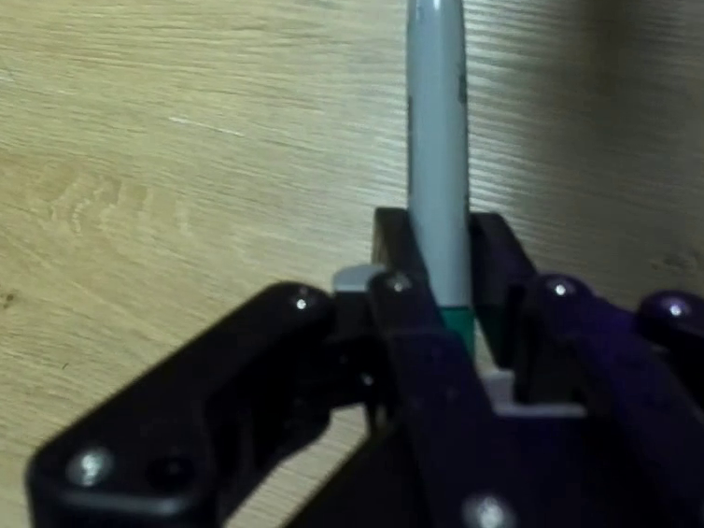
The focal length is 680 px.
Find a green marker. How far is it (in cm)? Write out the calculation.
Pixel: (437, 89)
Opposite edges: (407, 133), (467, 132)
Size in the image = √((467 - 407)² + (133 - 132)²) = 60 px
Real size ≈ 1.4 cm
Distance from the camera = focal length · real size / size in the image = 680 · 1.4 / 60 = 15.9 cm
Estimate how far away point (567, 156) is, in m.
0.300
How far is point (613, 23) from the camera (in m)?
0.316
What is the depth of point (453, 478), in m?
0.073
